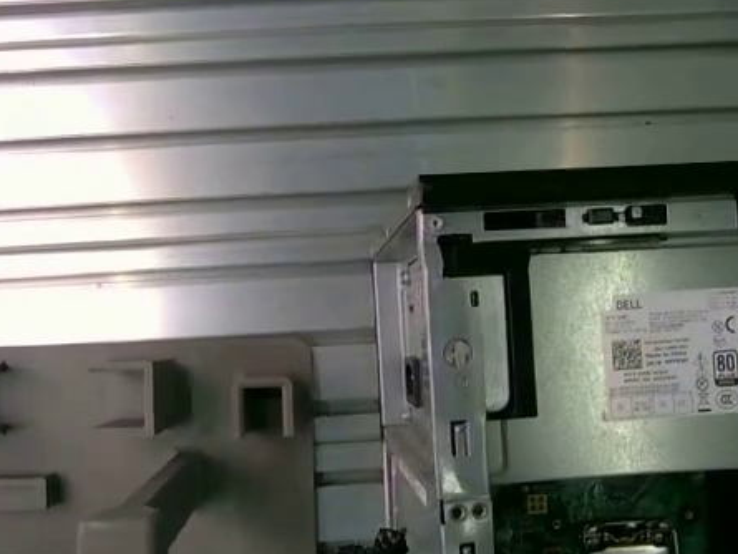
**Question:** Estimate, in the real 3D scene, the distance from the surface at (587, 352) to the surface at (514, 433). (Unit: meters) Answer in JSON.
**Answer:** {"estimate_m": 0.037}

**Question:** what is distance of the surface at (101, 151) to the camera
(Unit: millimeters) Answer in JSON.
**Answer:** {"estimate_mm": 369}

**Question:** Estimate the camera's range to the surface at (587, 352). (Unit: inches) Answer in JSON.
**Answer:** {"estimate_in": 8.8}

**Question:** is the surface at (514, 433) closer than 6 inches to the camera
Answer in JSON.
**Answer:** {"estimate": false}

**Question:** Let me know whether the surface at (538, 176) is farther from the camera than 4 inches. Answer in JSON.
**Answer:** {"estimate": true}

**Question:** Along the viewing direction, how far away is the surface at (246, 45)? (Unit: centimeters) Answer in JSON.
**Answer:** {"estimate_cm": 38.2}

